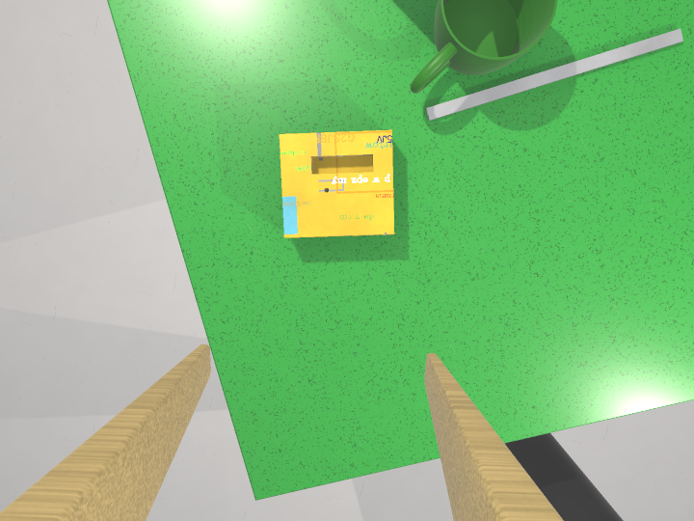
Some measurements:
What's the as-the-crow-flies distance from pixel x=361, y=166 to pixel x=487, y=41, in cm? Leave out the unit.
15.7
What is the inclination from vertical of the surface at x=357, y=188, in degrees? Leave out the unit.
90
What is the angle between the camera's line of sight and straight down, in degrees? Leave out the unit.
7
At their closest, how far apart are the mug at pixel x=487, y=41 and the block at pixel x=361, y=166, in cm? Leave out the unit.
3.4
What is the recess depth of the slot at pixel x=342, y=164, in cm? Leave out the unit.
1.4
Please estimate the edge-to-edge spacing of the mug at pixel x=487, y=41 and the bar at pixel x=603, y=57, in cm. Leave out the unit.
1.3
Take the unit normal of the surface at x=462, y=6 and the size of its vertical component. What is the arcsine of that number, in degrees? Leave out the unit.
90
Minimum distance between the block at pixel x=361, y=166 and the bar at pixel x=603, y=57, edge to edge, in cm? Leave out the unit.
3.8
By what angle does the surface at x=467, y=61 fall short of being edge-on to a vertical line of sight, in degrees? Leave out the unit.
3
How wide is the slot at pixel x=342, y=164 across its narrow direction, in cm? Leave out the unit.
1.5
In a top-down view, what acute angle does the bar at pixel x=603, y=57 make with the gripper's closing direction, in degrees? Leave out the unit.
19
